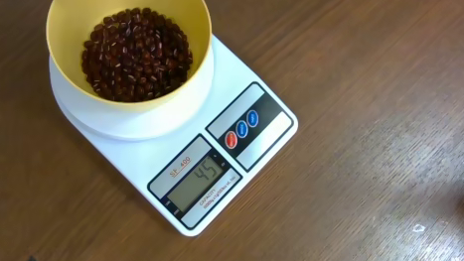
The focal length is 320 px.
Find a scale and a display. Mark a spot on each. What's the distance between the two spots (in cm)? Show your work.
Scale: pixel (190, 149), depth ≈ 28.7 cm
Display: pixel (205, 174), depth ≈ 28.7 cm
Offset in the image plane ≈ 2.6 cm
Depth offset = 28.7 - 28.7 = 0.0 cm
Distance = √(offset in the image plane² + depth offset²) = √(2.6² + 0.0²) = 2.6 cm
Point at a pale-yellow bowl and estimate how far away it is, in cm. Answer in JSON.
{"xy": [79, 8], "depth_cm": 25.4}
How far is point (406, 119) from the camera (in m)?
0.330
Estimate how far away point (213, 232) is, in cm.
29.7
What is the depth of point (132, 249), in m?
0.290
